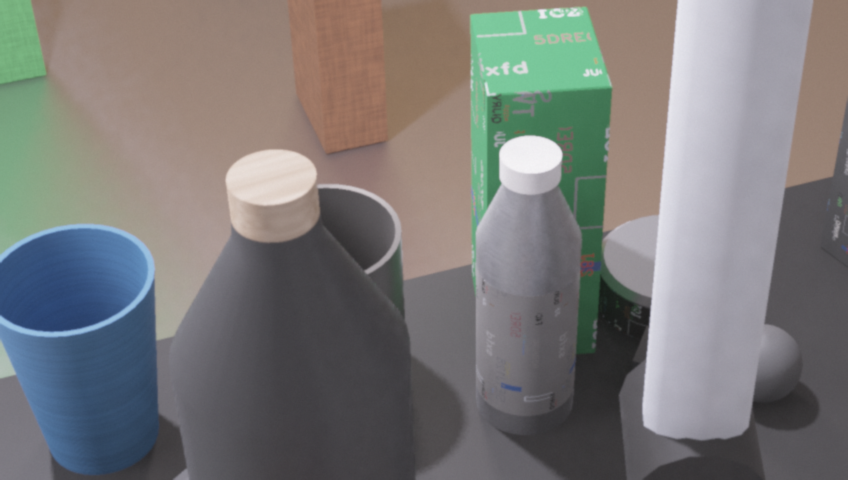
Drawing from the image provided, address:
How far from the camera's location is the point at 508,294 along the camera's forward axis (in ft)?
2.56

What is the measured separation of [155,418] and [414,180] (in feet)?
5.44

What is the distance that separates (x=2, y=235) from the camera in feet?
7.86

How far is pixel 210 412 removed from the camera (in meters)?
0.54

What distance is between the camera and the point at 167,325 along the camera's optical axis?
2230 millimetres

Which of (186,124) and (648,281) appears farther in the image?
(186,124)

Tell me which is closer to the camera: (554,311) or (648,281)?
(554,311)

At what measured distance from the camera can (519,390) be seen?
82.2cm

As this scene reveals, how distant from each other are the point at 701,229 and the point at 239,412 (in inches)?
7.57

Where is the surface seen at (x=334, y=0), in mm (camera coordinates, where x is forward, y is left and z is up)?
(2360, 136, 365)

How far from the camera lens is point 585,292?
2.823 feet

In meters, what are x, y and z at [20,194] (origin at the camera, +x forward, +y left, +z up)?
(2.475, 0.645, 0.073)

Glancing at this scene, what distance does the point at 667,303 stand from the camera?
0.63 meters

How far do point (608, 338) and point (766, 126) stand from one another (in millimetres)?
352

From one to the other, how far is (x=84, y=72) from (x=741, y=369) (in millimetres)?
2247

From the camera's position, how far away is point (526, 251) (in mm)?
765

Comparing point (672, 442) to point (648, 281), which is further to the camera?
point (648, 281)
